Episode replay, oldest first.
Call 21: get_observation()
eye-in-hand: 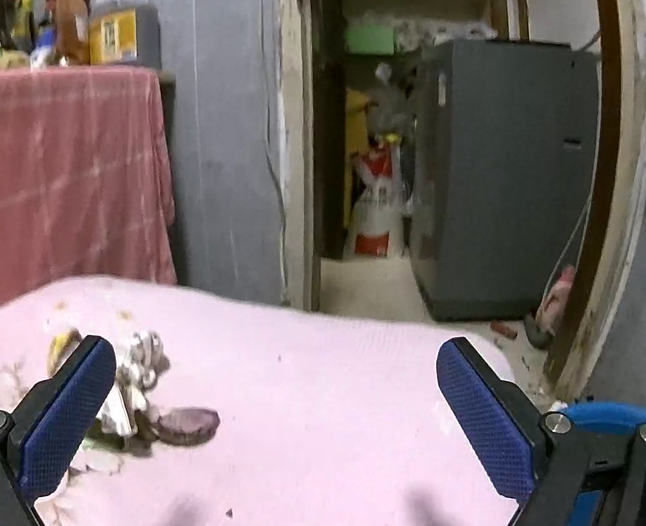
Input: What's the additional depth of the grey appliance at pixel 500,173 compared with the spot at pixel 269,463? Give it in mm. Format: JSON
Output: {"value_mm": 782}
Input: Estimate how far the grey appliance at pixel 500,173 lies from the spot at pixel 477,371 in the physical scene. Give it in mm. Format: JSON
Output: {"value_mm": 1020}
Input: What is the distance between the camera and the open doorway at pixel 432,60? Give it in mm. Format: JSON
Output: {"value_mm": 1056}
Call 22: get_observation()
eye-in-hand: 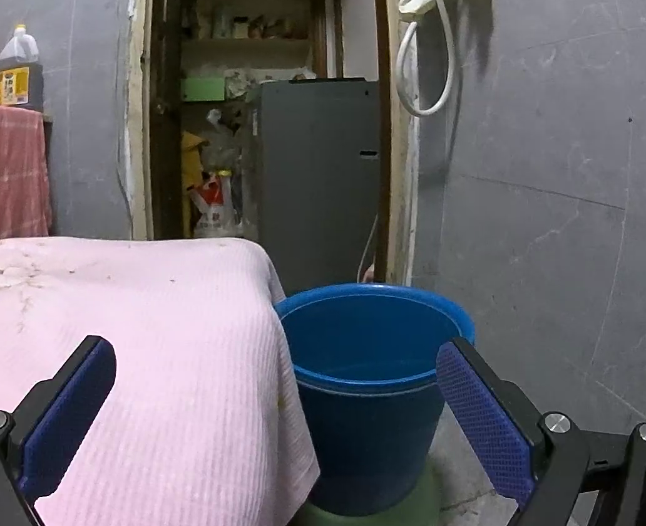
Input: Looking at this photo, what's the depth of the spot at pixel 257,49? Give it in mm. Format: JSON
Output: {"value_mm": 1964}
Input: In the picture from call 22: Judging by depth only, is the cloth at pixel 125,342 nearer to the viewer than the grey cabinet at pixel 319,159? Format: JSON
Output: {"value": true}
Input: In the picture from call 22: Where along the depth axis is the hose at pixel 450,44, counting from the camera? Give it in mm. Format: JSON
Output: {"value_mm": 816}
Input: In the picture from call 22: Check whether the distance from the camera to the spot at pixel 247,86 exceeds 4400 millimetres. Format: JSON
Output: {"value": false}
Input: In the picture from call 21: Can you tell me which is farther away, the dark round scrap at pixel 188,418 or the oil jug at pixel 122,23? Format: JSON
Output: {"value": "oil jug"}
